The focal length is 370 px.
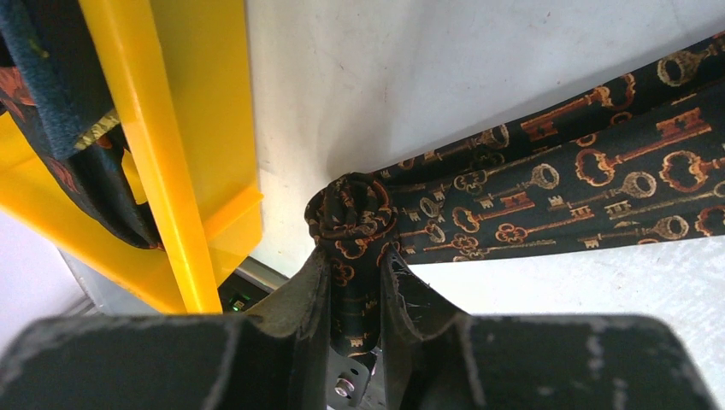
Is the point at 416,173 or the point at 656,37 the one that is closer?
the point at 656,37

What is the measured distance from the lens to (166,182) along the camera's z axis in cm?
12.1

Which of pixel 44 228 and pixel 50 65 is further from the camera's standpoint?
pixel 44 228

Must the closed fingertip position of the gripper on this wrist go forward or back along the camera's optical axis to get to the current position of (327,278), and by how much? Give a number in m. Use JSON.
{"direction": "back", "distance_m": 0.045}

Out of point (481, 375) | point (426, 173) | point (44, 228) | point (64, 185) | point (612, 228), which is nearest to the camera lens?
point (481, 375)

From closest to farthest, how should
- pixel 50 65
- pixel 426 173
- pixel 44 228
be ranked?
pixel 50 65
pixel 426 173
pixel 44 228

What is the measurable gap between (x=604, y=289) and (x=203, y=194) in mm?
162

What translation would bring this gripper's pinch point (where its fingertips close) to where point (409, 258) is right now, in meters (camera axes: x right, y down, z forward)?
(0.022, 0.006, 0.018)

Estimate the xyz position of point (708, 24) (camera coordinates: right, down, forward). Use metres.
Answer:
(0.081, -0.043, 0.087)

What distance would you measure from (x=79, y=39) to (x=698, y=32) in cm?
15.1

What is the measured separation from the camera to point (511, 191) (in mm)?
119

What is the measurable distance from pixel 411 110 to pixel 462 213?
42 millimetres

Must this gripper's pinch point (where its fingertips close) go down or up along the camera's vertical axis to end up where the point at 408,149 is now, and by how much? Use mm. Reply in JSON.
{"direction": "up", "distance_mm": 40}

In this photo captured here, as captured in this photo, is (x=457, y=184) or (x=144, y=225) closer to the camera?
(x=457, y=184)

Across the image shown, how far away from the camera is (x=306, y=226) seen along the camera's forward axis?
199mm

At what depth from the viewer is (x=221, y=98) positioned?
0.472 feet

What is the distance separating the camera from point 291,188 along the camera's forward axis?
0.187 metres

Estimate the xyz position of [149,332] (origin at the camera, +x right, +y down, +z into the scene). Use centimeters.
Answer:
(-2.0, 1.2, 3.3)

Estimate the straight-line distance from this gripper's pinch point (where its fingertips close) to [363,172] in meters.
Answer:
0.034

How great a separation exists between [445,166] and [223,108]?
0.295ft

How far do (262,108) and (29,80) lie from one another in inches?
3.54

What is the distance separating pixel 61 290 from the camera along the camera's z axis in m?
0.483

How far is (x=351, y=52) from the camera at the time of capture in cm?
13.2

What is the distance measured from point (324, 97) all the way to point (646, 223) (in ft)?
0.390

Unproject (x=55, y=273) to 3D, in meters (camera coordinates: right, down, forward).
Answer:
(-0.396, 0.087, 0.465)

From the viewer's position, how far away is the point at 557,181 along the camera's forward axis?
11.0cm

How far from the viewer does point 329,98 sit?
5.79 inches
